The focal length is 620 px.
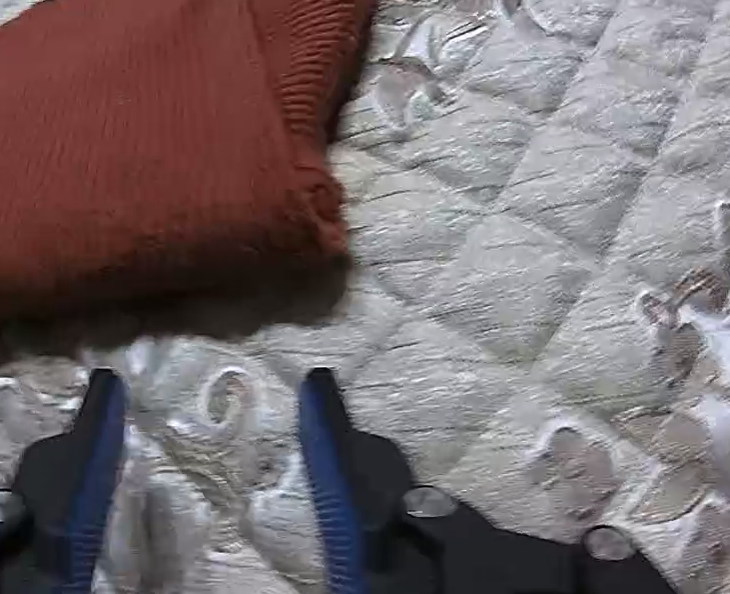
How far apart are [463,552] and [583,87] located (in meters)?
0.125

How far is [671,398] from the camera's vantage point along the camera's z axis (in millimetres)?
112

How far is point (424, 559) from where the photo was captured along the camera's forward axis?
0.080 m

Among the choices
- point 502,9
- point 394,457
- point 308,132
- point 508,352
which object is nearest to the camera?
point 394,457

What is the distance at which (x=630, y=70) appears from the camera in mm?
152

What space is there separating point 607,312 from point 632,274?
0.036 feet

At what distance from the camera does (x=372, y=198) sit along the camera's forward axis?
154 mm

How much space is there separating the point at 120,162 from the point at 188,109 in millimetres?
24

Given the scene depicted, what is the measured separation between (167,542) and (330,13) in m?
0.151

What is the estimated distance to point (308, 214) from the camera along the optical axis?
0.133 meters

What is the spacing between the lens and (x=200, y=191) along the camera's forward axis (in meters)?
0.142

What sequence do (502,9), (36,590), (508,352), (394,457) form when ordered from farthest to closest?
(502,9) > (508,352) > (394,457) > (36,590)

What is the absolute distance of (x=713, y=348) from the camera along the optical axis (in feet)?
0.374

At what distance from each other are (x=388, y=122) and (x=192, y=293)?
0.071 metres

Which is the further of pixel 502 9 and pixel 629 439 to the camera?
pixel 502 9

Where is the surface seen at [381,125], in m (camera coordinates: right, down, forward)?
(0.006, -0.047, 0.165)

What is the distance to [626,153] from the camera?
14.1 cm

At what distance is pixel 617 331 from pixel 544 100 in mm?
67

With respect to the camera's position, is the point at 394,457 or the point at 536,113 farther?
the point at 536,113

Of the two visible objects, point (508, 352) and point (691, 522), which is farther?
point (508, 352)

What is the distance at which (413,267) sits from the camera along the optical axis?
14.2cm

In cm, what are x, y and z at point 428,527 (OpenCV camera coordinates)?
(1.0, 3.2, 8.1)

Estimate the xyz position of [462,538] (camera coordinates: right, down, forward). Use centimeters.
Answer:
(1.5, 3.3, 7.9)
